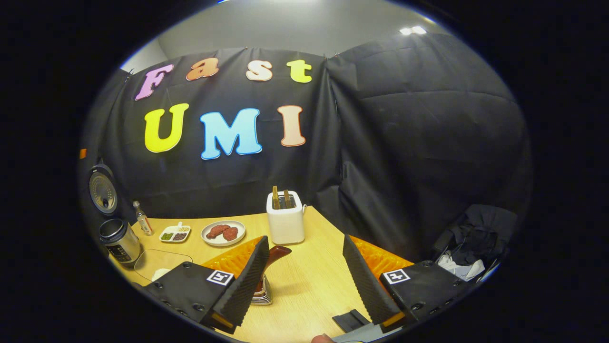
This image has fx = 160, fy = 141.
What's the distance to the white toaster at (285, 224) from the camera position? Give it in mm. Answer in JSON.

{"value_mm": 474}

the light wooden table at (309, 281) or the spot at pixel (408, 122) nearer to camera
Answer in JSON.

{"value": "light wooden table at (309, 281)"}

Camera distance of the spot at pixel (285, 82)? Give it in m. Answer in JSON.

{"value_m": 0.893}

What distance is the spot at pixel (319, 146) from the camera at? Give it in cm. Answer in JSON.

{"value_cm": 100.8}

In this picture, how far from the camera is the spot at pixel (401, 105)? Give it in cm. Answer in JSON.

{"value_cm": 59.8}

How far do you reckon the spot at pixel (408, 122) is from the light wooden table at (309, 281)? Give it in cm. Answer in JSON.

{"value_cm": 83.7}

